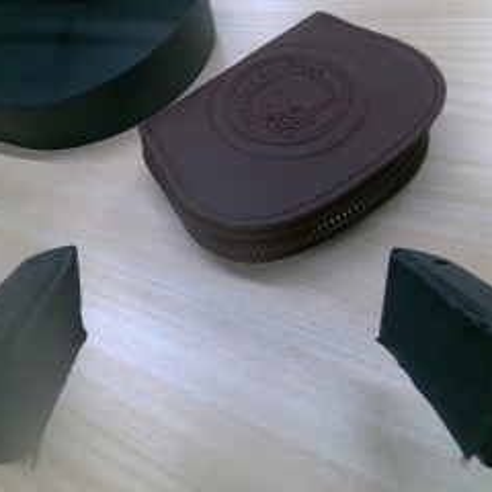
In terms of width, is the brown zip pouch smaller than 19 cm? yep
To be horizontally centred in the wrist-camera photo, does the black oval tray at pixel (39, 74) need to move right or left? right
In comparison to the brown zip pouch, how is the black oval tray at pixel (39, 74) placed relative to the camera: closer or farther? farther
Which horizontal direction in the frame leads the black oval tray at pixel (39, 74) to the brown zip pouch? right
